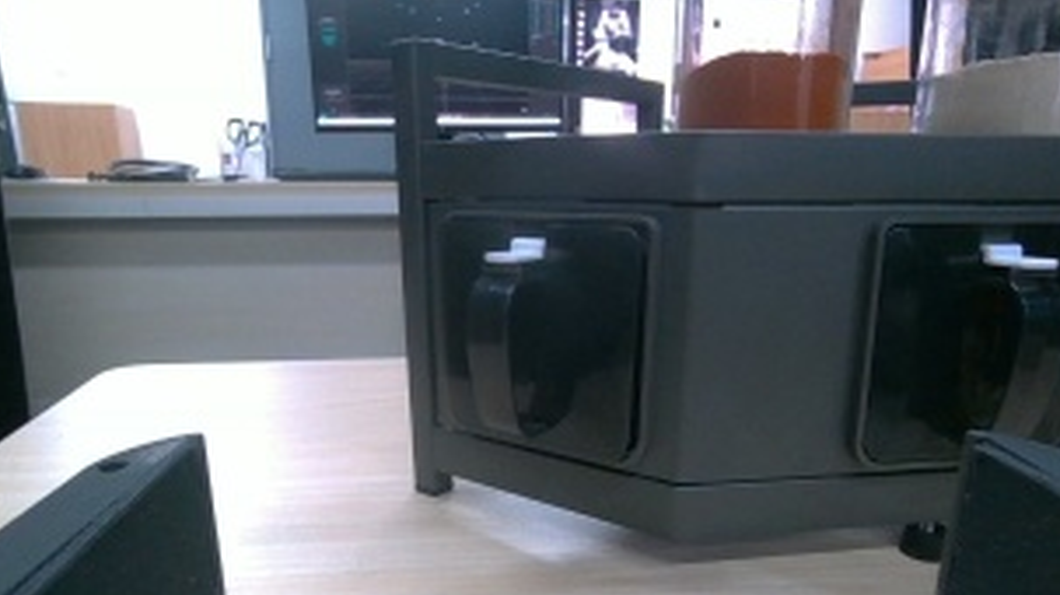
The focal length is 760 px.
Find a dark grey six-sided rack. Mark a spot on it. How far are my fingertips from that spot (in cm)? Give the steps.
Where the fingertips would meet: at (573, 454), depth ≈ 11.2 cm
Dark grey six-sided rack: at (795, 341), depth ≈ 21.0 cm
Forward = object depth − fingertip depth = 21.0 − 11.2 = 9.8 cm
Right of the fingertips ≈ 7.1 cm
Down from the fingertips ≈ -2.5 cm
Distance = √(forward² + right² + down²) = √(9.8² + 7.1² + (-2.5)²) = 12.4 cm
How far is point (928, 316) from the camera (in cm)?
21.0
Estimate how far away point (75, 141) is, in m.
3.579
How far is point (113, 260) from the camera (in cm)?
150.9
